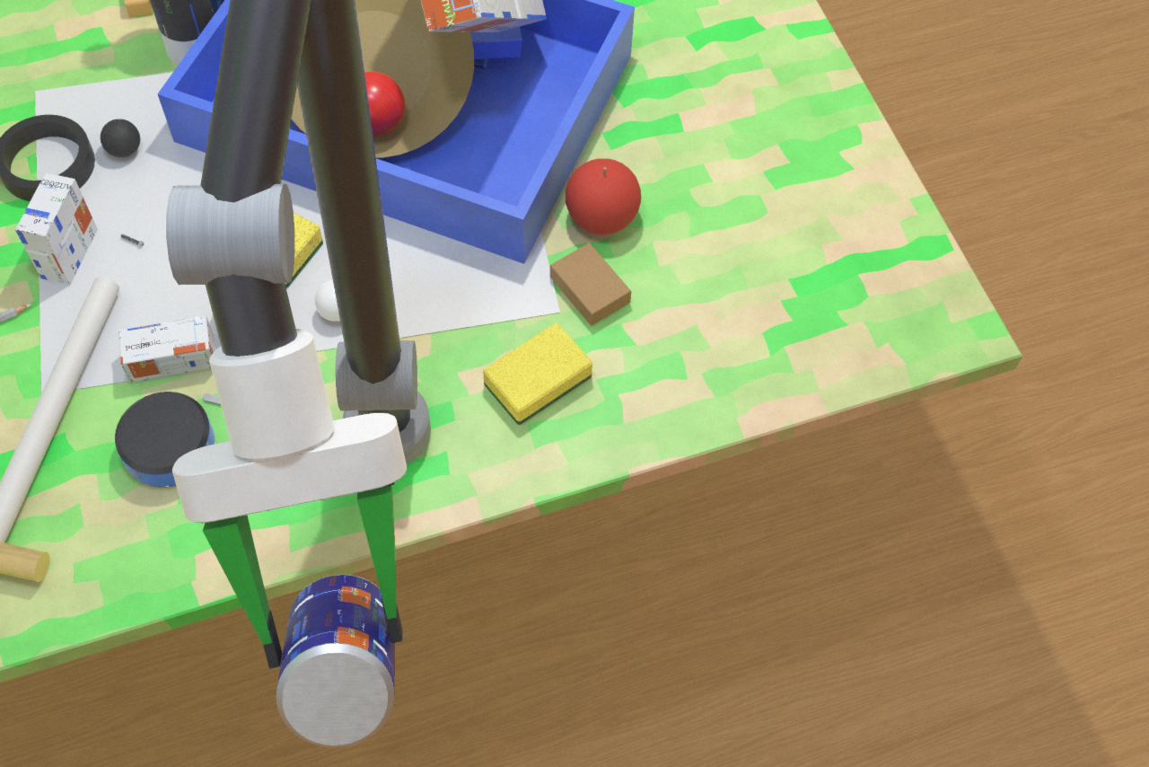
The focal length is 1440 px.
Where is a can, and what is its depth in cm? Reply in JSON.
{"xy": [337, 663], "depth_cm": 90.2}
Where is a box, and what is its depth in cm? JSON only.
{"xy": [57, 228], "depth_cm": 137.1}
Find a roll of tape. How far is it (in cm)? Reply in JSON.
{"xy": [36, 132], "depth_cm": 150.4}
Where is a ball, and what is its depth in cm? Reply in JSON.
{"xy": [119, 137], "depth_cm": 147.2}
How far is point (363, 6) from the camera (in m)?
1.519
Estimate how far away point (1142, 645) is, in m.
1.975
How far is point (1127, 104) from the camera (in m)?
2.454
